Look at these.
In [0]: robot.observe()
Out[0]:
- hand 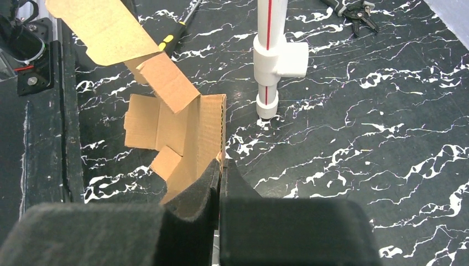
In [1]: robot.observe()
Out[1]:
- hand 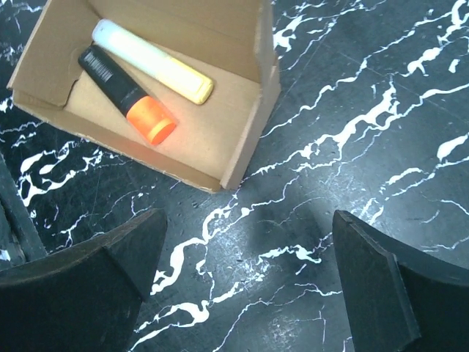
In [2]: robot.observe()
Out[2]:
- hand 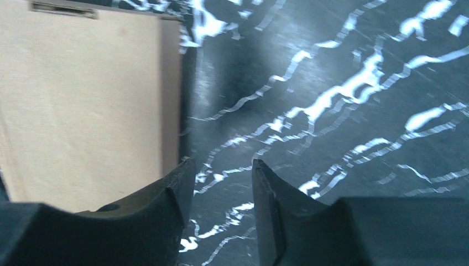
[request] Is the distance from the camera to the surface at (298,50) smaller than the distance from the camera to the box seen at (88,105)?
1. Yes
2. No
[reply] 2
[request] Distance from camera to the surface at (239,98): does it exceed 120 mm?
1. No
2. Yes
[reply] 2
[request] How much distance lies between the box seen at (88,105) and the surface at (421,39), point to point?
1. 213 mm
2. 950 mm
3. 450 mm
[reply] 1
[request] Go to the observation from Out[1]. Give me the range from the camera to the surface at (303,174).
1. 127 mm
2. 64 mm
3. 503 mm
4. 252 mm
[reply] 4
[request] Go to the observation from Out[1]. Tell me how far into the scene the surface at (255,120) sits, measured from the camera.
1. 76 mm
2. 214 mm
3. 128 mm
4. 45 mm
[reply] 2
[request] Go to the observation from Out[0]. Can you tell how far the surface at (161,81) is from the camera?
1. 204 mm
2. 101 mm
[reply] 1
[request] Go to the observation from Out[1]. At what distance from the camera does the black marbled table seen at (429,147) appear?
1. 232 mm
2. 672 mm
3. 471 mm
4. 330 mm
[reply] 1
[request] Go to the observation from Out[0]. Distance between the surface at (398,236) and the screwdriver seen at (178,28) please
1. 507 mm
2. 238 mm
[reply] 1
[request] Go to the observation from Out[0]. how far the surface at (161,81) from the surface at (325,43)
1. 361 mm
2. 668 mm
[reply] 1
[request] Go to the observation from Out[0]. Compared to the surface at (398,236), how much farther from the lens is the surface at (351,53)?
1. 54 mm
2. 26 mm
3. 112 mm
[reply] 3
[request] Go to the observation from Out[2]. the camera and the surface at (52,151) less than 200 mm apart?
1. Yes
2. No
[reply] 1
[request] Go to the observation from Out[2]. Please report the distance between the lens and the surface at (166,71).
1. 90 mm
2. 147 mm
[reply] 2
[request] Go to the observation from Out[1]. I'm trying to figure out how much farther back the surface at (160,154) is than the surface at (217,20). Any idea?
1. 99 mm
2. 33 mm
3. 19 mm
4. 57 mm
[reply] 4
